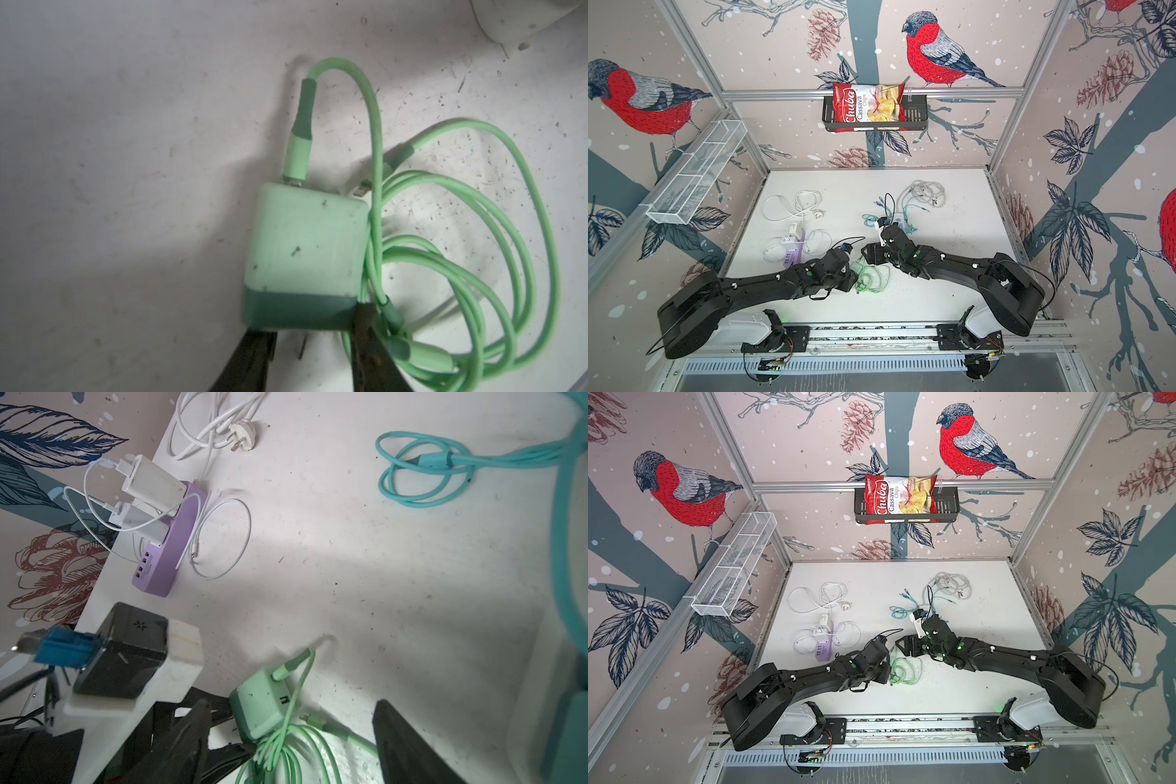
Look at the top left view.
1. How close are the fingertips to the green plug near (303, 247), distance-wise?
37 millimetres
